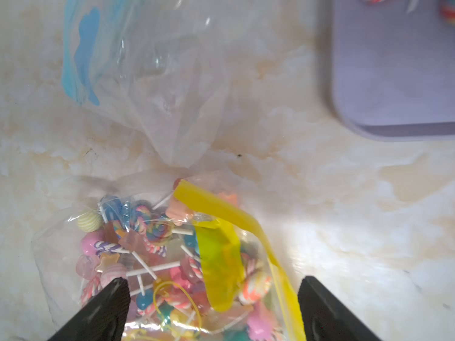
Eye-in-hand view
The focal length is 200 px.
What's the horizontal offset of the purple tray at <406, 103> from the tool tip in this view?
Laterally, the purple tray at <406, 103> lies away from the gripper tips by 12.4 cm to the right.
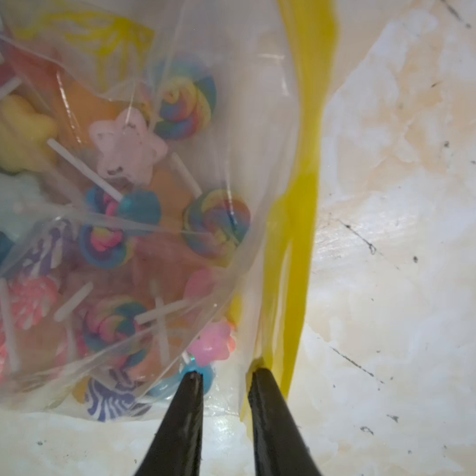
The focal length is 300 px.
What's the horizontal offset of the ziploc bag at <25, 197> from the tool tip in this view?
Laterally, the ziploc bag at <25, 197> lies away from the gripper tips by 6.7 cm to the left.
